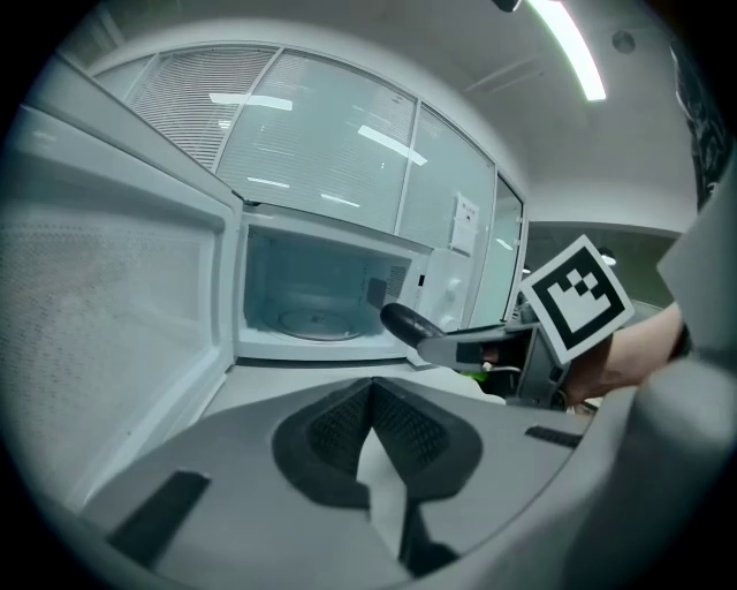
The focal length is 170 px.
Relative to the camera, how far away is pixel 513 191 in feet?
5.36

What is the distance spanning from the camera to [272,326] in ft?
1.02

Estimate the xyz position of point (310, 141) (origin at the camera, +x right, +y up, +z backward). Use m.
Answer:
(-0.319, 0.831, -0.732)

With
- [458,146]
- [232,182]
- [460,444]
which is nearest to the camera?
[460,444]

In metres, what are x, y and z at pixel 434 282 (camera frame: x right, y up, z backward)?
(0.124, 0.022, -0.319)

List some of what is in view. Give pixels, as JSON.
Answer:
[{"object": "glass turntable", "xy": [309, 327]}]

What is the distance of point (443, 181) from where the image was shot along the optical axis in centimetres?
112.4

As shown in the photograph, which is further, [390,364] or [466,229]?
[466,229]

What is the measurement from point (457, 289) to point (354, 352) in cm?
23.2

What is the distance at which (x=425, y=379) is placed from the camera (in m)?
0.31

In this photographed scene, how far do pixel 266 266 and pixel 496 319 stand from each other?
7.982 ft

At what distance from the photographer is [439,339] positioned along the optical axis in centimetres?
16.5

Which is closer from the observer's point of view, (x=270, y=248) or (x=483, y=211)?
(x=270, y=248)

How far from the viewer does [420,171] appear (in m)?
1.03

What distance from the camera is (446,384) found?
0.30 metres

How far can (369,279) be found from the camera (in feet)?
1.63

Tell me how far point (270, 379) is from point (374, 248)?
267mm

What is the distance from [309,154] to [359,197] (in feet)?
1.20
